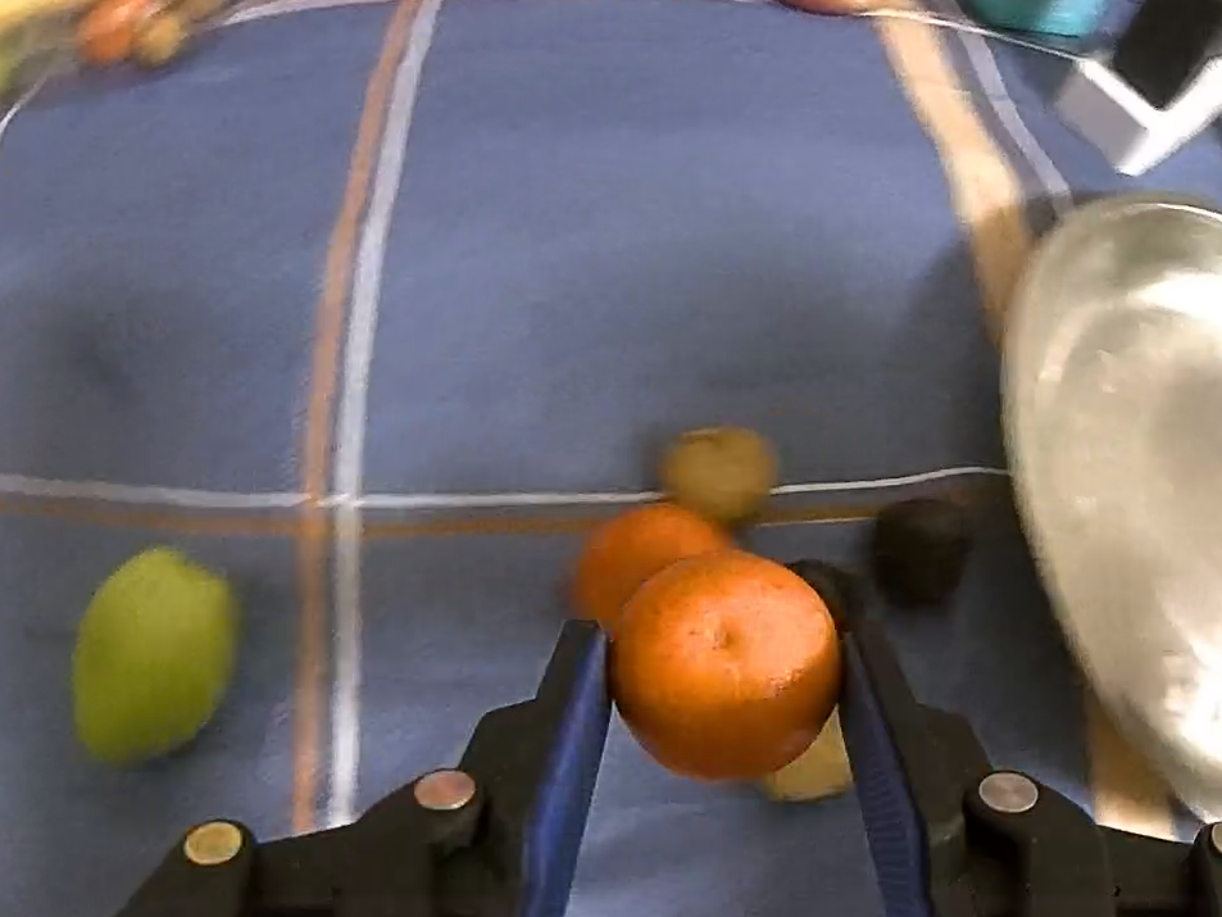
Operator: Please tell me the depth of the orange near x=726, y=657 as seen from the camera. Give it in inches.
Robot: In camera coordinates, the orange near x=726, y=657 has a depth of 4.2 inches.
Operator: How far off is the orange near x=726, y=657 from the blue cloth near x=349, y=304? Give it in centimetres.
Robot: Between the blue cloth near x=349, y=304 and the orange near x=726, y=657, the distance is 16.4 centimetres.
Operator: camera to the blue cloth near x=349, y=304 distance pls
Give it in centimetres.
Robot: The blue cloth near x=349, y=304 appears at a camera distance of 21.1 centimetres.
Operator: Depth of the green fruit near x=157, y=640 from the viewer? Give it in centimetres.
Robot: The z-distance from the camera to the green fruit near x=157, y=640 is 13.5 centimetres.
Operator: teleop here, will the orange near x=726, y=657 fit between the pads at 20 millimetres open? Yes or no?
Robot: No
